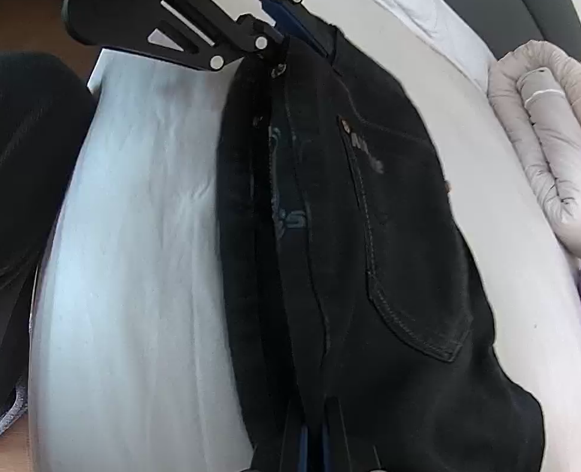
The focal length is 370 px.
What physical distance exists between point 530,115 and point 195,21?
1122 millimetres

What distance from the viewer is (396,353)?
0.476 feet

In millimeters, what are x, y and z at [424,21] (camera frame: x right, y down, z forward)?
(375, -660, 914)

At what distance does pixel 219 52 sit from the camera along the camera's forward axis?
15.0 centimetres

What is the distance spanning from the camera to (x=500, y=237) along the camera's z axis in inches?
17.31

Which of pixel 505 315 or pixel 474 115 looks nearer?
pixel 505 315

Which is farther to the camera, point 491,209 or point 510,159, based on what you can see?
point 510,159

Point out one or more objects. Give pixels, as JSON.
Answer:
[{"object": "jeans", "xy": [370, 256]}]

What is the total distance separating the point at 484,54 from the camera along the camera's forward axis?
113.6 cm

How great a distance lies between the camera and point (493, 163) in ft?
2.019

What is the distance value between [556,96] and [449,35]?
385 mm

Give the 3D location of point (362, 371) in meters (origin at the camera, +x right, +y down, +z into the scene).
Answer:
(0.028, 0.052, 0.133)

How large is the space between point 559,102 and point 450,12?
0.509 meters

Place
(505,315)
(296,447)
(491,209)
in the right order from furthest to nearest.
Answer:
(491,209) > (505,315) > (296,447)

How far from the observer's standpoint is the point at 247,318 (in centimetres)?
13.8

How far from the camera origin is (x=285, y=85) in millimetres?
167

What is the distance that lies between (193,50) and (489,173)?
1.844 feet

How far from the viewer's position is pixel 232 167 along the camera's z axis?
0.169m
